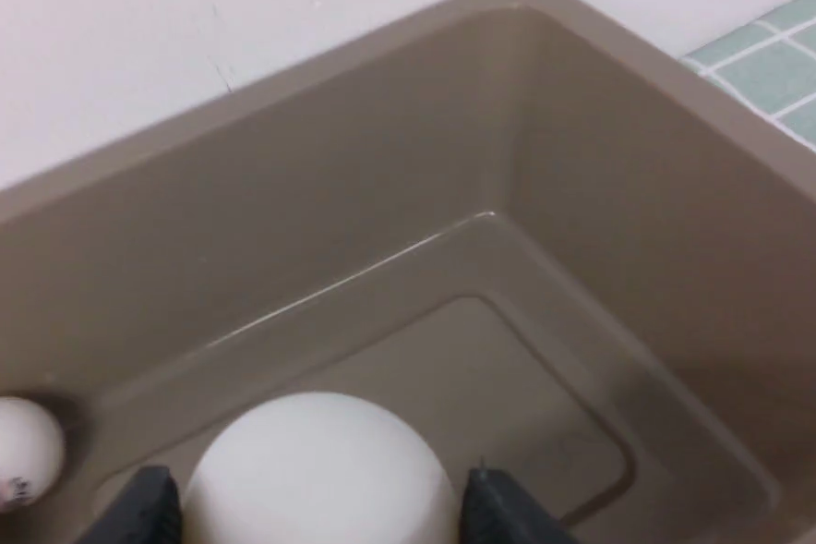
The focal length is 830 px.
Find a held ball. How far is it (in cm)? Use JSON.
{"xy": [320, 517], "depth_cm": 10.5}
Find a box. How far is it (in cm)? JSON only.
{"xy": [154, 180], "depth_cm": 29.5}
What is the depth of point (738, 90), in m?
0.450
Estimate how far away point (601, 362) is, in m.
0.326
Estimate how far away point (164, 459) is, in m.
0.328
